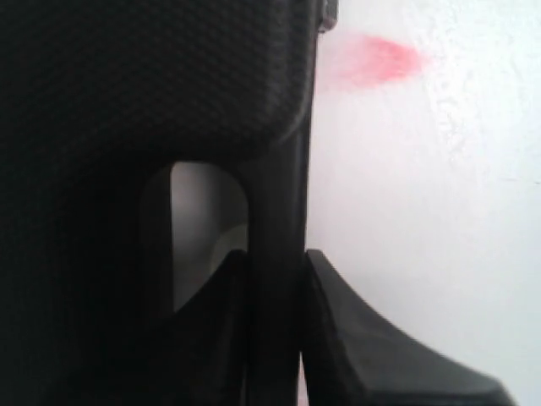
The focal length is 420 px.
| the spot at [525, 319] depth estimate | 145 mm. |
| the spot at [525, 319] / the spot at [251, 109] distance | 128 mm. |
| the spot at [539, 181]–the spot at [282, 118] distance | 98 mm. |
